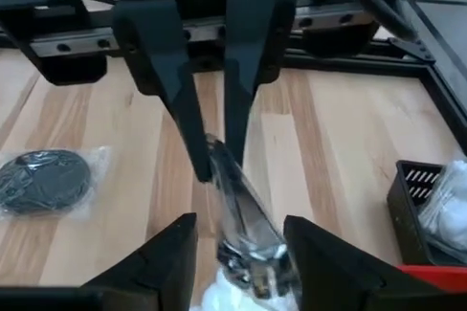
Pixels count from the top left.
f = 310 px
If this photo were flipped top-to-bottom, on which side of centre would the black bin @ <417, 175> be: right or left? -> right
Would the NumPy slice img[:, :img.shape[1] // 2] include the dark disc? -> yes
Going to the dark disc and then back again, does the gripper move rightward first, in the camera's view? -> no
